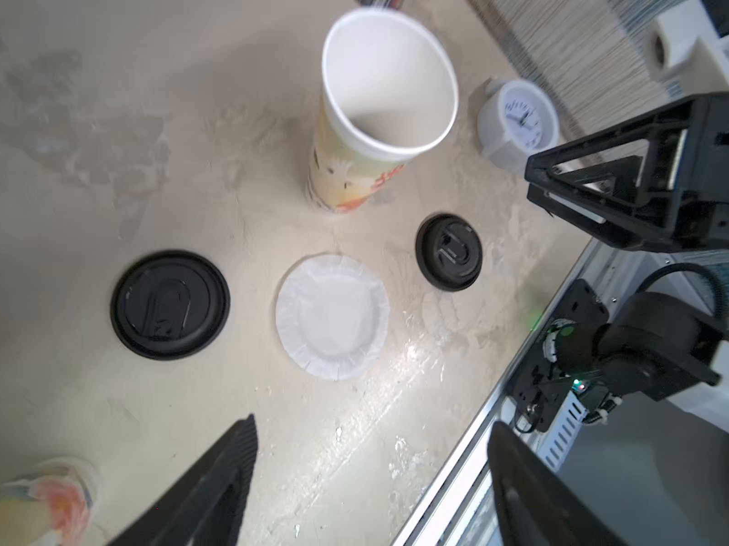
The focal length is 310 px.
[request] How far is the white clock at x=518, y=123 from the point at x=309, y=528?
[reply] I get 19.4 inches.
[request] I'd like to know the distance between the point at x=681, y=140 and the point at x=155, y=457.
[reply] Around 15.8 inches, point to point.
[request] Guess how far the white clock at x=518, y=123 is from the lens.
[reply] That's 15.9 inches.
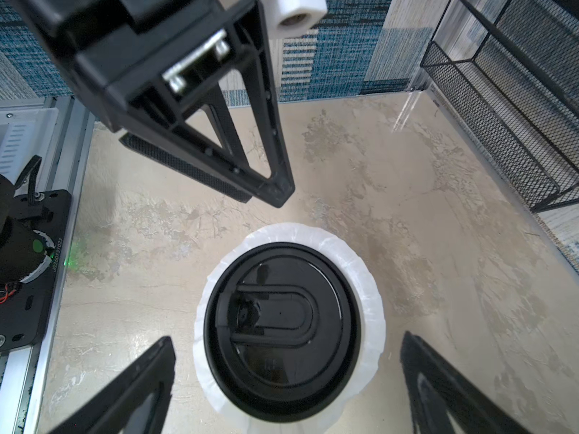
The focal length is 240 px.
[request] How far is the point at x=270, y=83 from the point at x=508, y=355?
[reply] I get 16.4 inches.
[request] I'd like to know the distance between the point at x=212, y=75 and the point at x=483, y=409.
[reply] Around 5.1 inches, point to point.
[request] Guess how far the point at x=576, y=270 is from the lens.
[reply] That's 15.0 inches.
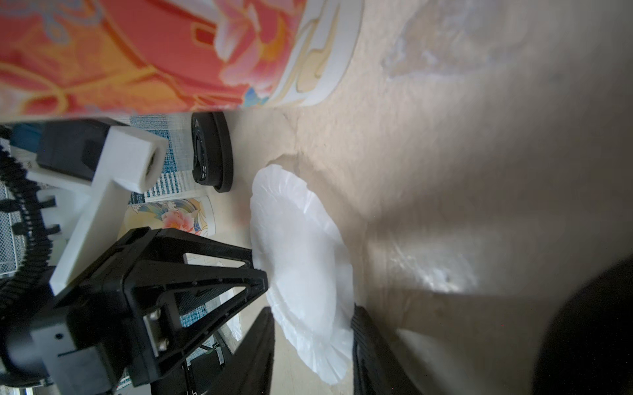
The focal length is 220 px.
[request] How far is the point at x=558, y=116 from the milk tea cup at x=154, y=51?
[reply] I get 3.3 inches.
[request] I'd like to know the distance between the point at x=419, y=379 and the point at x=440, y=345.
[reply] Around 0.7 inches, point to point.
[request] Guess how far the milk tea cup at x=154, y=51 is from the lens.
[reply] That's 1.9 inches.
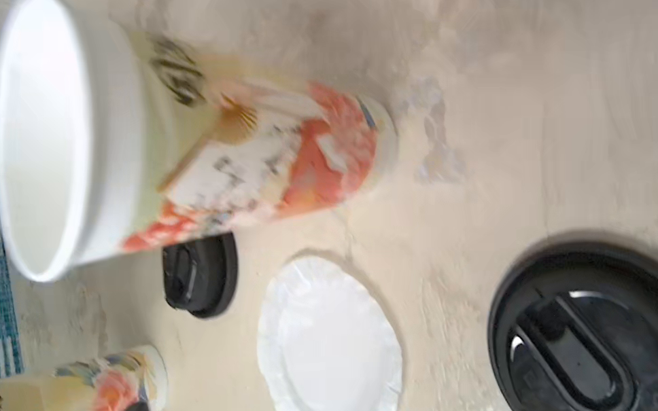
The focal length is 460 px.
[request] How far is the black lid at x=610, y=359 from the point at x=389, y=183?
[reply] I get 5.1 inches.
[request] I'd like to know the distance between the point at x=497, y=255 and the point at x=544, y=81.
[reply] Around 3.1 inches, point to point.
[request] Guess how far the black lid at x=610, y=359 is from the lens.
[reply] That's 7.0 inches.
